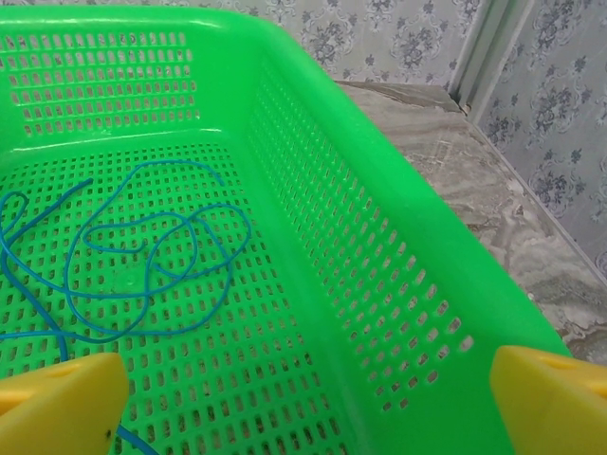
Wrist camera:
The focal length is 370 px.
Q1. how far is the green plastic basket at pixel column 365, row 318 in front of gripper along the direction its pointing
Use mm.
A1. Approx. 70 mm.

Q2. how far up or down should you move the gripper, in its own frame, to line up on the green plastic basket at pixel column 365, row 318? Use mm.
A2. Down by 41 mm.

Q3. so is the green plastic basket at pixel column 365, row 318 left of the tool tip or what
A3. No

